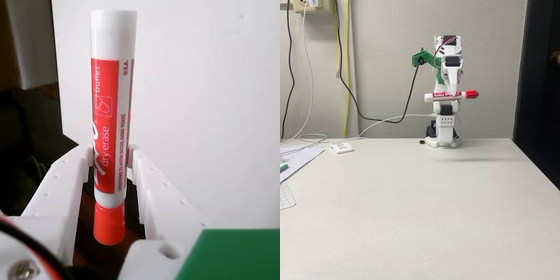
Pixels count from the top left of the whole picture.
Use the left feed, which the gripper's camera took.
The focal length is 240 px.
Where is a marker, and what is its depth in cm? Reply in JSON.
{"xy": [113, 129], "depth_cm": 13.2}
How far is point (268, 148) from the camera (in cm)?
24.0
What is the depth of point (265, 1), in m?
0.205
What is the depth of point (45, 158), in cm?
296.7
